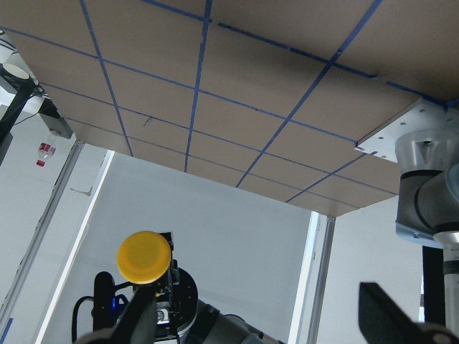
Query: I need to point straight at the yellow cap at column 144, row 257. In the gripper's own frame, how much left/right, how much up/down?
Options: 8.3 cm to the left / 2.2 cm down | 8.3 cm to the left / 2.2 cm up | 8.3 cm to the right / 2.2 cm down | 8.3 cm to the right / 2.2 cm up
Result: 8.3 cm to the left / 2.2 cm down
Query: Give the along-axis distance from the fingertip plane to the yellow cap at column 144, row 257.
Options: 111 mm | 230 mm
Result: 111 mm
